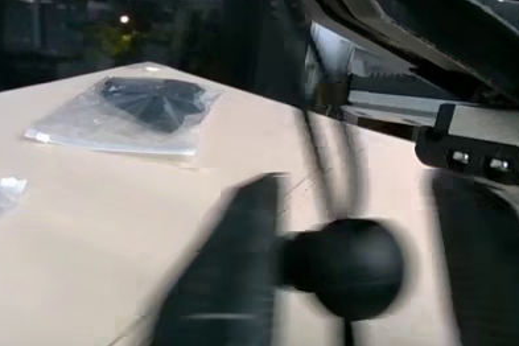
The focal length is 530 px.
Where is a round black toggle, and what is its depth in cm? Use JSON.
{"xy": [341, 268], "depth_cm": 9.4}
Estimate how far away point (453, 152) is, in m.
0.103
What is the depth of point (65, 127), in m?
0.565
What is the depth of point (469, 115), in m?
0.100
